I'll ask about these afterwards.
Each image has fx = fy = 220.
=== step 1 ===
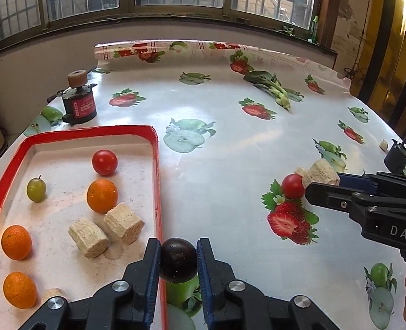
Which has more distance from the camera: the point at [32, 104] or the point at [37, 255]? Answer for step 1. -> The point at [32, 104] lies farther out.
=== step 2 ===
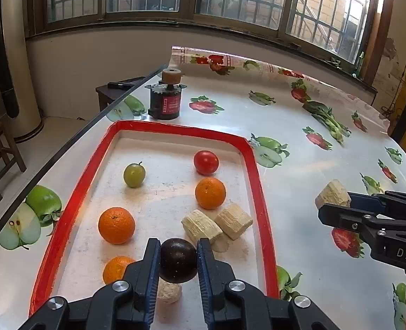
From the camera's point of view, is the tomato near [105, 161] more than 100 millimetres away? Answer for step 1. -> Yes.
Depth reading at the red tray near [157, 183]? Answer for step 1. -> Somewhere near 223 millimetres.
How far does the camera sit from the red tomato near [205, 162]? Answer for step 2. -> 275 millimetres.
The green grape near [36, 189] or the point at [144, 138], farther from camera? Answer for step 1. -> The point at [144, 138] is further.
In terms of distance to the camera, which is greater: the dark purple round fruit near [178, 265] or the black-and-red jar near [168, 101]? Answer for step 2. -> Looks like the black-and-red jar.
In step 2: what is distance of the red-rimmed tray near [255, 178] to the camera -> 273 millimetres.
